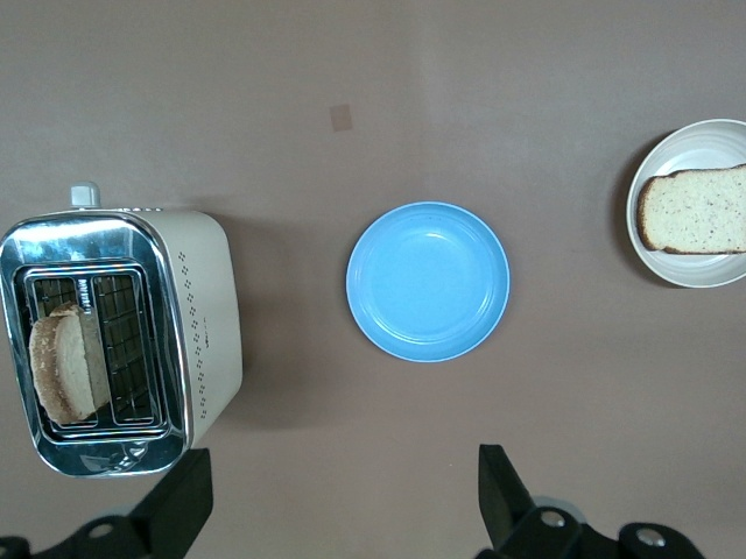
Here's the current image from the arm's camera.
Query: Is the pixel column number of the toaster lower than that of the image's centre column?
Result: Yes.
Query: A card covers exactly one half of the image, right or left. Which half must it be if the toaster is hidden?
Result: Left.
